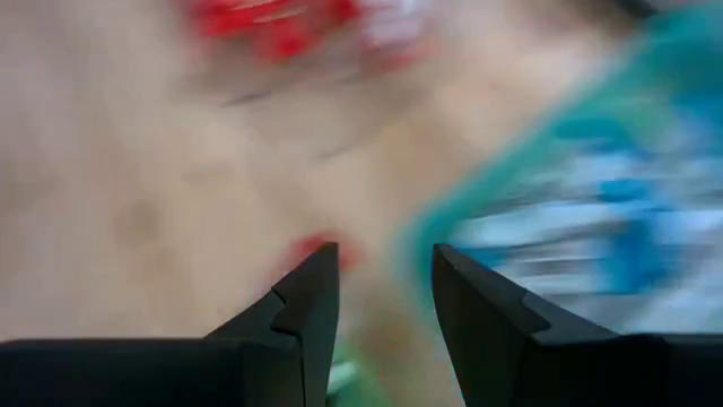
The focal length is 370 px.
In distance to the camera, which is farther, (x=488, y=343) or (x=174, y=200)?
(x=174, y=200)

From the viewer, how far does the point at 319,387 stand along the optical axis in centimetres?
7.8

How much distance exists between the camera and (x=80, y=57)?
0.315 meters

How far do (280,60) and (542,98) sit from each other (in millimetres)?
185

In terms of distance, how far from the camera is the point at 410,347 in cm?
21.3

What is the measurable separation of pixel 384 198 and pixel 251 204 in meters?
0.092

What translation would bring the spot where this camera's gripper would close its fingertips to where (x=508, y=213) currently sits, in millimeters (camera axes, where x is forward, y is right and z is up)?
(102, 74, 12)

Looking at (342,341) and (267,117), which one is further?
(267,117)

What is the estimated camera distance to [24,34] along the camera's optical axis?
33.4 centimetres

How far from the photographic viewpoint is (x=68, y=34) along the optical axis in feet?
1.064

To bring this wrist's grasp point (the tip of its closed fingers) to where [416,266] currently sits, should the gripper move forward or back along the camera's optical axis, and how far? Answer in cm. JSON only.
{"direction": "forward", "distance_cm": 11.3}

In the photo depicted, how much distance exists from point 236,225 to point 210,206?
25mm

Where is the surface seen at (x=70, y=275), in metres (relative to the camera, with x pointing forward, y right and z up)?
(0.264, -0.210, -0.054)

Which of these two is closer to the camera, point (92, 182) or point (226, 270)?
point (226, 270)

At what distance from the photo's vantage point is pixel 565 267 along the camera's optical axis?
0.649 ft

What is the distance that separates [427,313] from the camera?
0.212 metres

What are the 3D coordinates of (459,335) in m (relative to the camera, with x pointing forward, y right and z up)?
(0.085, 0.023, -0.031)

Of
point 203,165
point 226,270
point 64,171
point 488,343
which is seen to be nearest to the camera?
point 488,343

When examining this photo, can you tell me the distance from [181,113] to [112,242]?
10.7 cm

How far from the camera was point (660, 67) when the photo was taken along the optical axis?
0.204 m

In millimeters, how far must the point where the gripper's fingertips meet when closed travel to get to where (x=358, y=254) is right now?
124

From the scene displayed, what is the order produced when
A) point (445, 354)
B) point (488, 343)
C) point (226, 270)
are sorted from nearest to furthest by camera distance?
point (488, 343) < point (445, 354) < point (226, 270)

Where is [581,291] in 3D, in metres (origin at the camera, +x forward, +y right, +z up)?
(0.192, 0.116, -0.047)

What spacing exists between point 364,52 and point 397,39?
25 mm

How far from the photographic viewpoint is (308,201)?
246 millimetres

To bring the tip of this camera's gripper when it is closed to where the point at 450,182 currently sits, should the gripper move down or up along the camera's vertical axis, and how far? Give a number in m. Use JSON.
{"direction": "up", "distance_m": 0.030}

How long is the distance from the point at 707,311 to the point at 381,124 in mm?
197
